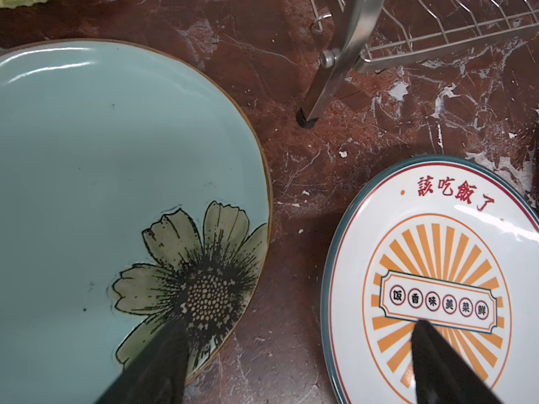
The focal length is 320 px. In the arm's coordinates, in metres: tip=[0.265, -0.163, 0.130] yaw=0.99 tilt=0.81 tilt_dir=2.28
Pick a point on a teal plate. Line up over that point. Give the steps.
Teal plate: at (34, 194)
Spot straight below the gripper: (252, 305)
Offset right in the picture ≈ -0.123 m
Offset up in the picture ≈ 0.058 m
Picture right, in the arm's axes = (cos(yaw), sin(yaw)) = (cos(0.99), sin(0.99)) = (0.549, 0.836)
Picture up, in the arm's axes = (-sin(yaw), cos(yaw)) = (-0.836, 0.549)
Move = offset right · picture right + offset up · picture up = -0.123 · (0.549, 0.836) + 0.058 · (-0.836, 0.549) = (-0.116, -0.071) m
New position = tip + move = (0.265, -0.163) + (-0.116, -0.071) = (0.149, -0.234) m
Distance to move = √((-0.116)² + (-0.071)²) = 0.136 m
Lined up before moving (within 0.02 m)? 0.136 ≥ 0.02, so no
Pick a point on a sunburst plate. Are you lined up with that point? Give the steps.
Sunburst plate: at (442, 268)
Spot straight below the gripper: (252, 305)
Offset right in the picture ≈ 0.144 m
Offset up in the picture ≈ 0.016 m
Picture right, in the arm's axes = (cos(yaw), sin(yaw)) = (cos(0.99), sin(0.99)) = (0.549, 0.836)
Picture up, in the arm's axes = (-sin(yaw), cos(yaw)) = (-0.836, 0.549)
Move = offset right · picture right + offset up · picture up = 0.144 · (0.549, 0.836) + 0.016 · (-0.836, 0.549) = (0.066, 0.129) m
New position = tip + move = (0.265, -0.163) + (0.066, 0.129) = (0.331, -0.034) m
Distance to move = √(0.066² + 0.129²) = 0.145 m
Lined up (within 0.02 m)? 0.145 ≥ 0.02, so no
